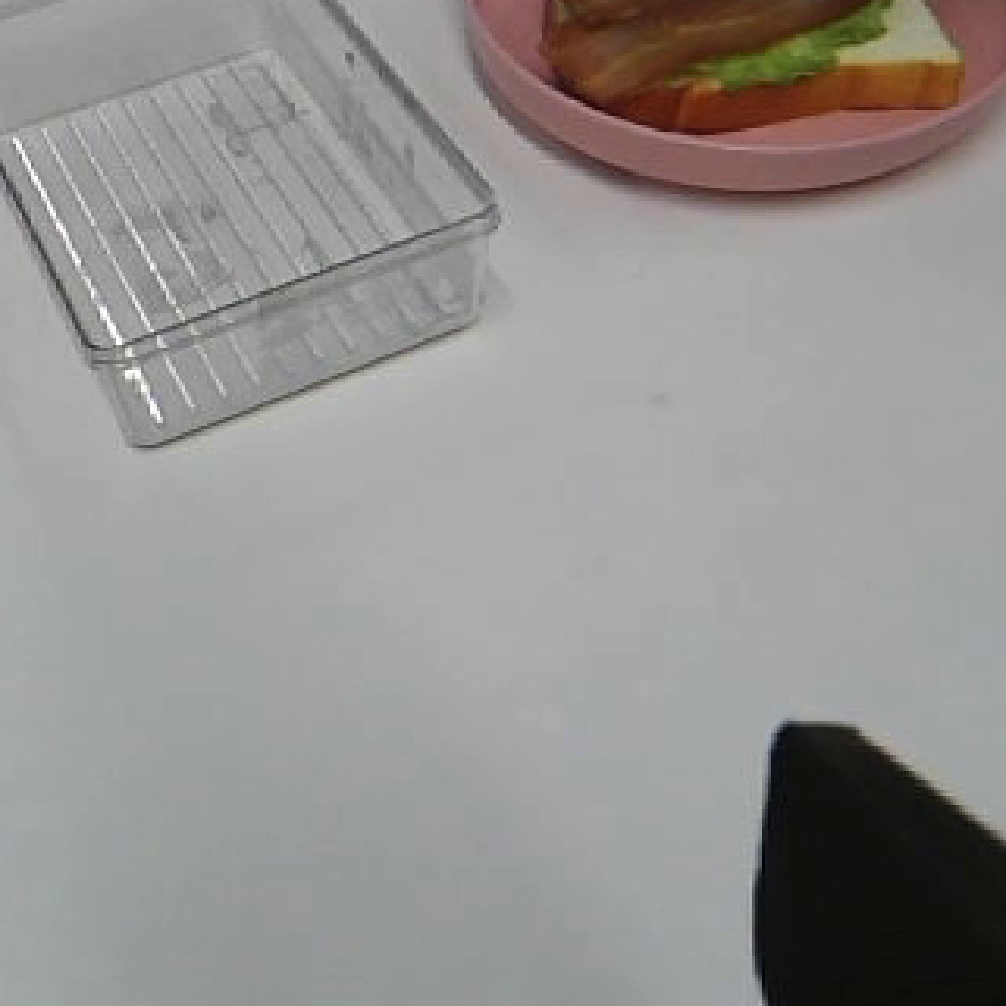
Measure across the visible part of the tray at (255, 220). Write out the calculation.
True size ≈ 13.7 cm
Edges: (39, 251), (394, 78)
Apparent size = √((394 - 39)² + (251 - 78)²) = 395 px
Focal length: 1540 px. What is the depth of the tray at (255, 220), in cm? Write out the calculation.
Depth = focal length · true size / apparent size = 1540 · 13.7 / 395 = 53.4 cm
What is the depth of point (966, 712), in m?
0.40
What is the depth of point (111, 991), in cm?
36.5
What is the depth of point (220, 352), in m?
0.46
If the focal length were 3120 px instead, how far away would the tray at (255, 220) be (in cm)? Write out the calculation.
Depth = focal length · true size / apparent size = 3120 · 13.7 / 395 = 108.2 cm
